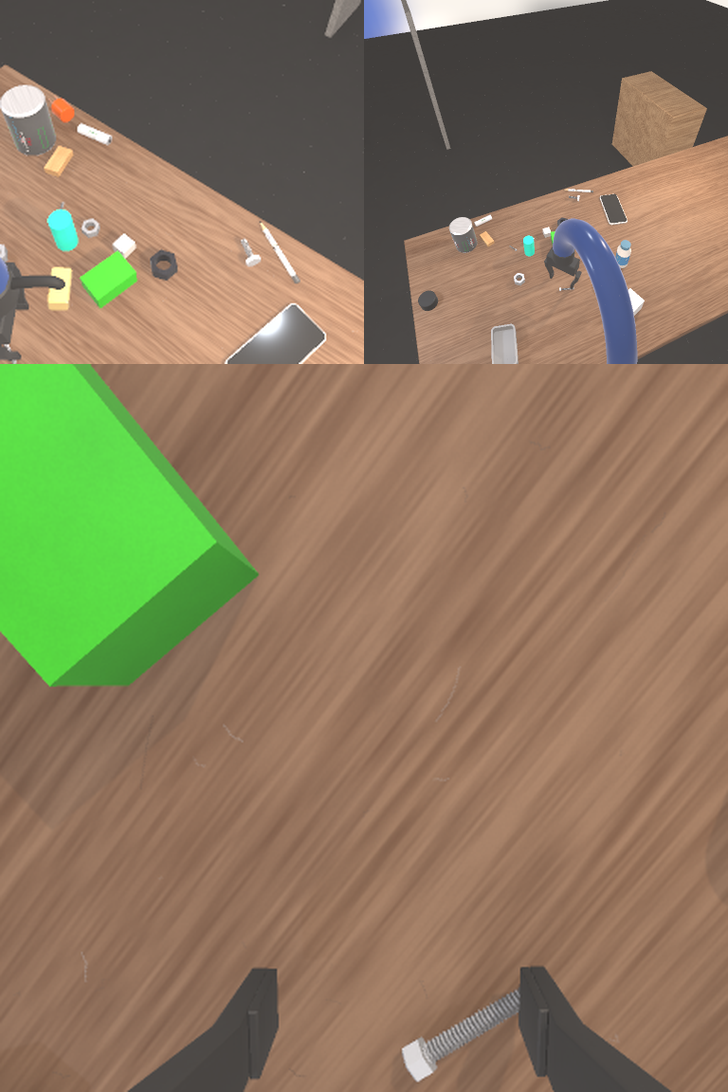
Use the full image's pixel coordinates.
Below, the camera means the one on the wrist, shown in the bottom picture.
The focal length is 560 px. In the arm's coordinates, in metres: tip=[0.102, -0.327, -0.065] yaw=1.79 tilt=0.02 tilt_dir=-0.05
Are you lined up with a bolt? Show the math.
Bolt: pixel (457, 1035)
Spot straight below the gripper: (399, 975)
Gap right in the picture: about 0.016 m
Gap up in the picture: about -0.015 m
Picture right, in the arm's axes = (cos(yaw), sin(yaw)) = (cos(1.79), sin(1.79)) = (-0.217, 0.976)
Picture up, in the arm's axes = (-sin(yaw), cos(yaw)) = (-0.976, -0.217)
Move = gap right * picture right + gap up * picture up = 0.016 * (-0.217, 0.976) + (-0.015) * (-0.976, -0.217) = (0.011, 0.019) m
Goal = tip + move = (0.102, -0.327) + (0.011, 0.019) = (0.113, -0.308) m
Length of the move = sqrt(0.011^2 + 0.019^2) = 0.022 m
Lined up (within 0.02 m)? 0.022 >= 0.02, so no
